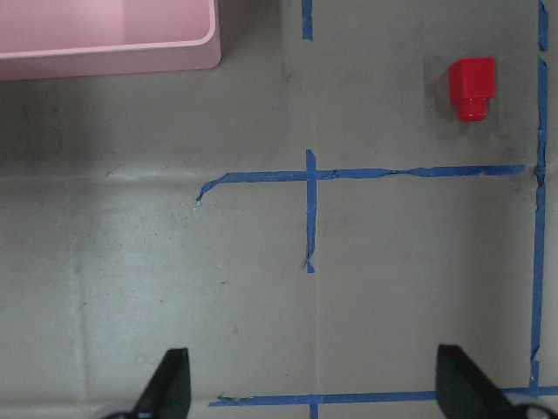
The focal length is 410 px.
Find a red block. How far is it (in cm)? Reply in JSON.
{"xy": [472, 74], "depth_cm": 37.7}
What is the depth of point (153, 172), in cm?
41.3
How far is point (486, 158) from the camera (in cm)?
41.6
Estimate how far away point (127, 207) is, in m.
0.416
